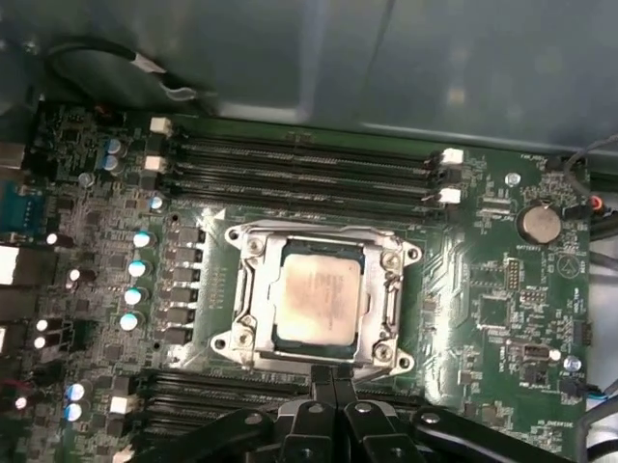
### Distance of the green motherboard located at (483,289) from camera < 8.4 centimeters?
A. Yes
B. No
B. No

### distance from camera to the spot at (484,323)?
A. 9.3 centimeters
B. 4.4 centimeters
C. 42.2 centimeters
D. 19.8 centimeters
D. 19.8 centimeters

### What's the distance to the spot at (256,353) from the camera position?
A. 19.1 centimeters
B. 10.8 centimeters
A. 19.1 centimeters

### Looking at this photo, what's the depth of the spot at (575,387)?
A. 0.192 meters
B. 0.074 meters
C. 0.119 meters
A. 0.192 meters

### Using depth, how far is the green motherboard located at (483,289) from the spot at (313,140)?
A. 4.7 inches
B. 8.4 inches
A. 4.7 inches

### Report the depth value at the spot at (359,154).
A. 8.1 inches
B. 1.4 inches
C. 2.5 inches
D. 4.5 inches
A. 8.1 inches

